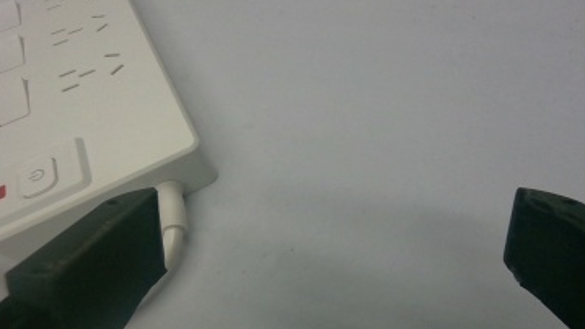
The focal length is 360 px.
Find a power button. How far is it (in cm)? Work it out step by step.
Pixel: (36, 175)
Edge pixels: (19, 182), (55, 172)
Apparent size = sqrt((55 - 19)**2 + (182 - 172)**2) = 37 px
True size ~ 1.4 cm
Depth = focal length * true size / apparent size = 360 * 1.4 / 37 = 13.6 cm
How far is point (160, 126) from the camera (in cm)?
14.9
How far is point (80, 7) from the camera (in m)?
0.214
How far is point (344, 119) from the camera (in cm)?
17.3
